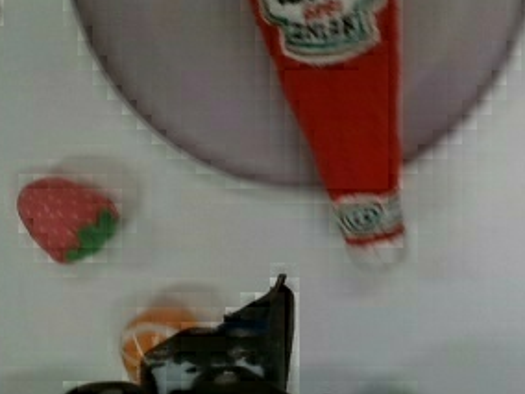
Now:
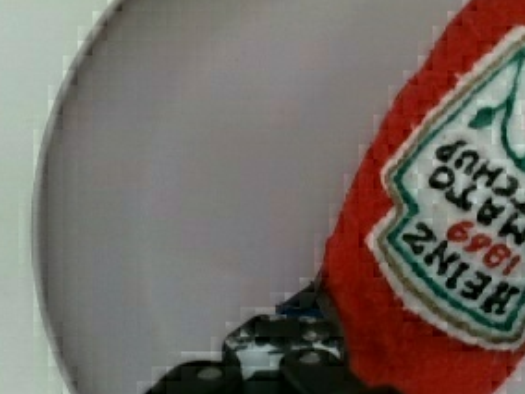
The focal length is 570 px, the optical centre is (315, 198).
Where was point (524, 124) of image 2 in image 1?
out of view
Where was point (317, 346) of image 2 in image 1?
on the gripper
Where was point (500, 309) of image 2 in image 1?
moved
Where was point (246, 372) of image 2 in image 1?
on the gripper
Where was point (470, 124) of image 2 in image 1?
out of view
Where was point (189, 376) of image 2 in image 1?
on the gripper
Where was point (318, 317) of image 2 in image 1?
on the gripper
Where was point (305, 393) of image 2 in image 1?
on the gripper
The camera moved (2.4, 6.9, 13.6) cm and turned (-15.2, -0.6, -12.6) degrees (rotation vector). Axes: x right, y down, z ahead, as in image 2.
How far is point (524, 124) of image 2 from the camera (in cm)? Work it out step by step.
Same point in image 1: out of view, so can't triangulate
Depth: about 12.3 cm
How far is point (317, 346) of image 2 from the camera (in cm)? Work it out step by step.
Same point in image 1: it moves with the camera, so can't triangulate
Depth: about 11.2 cm
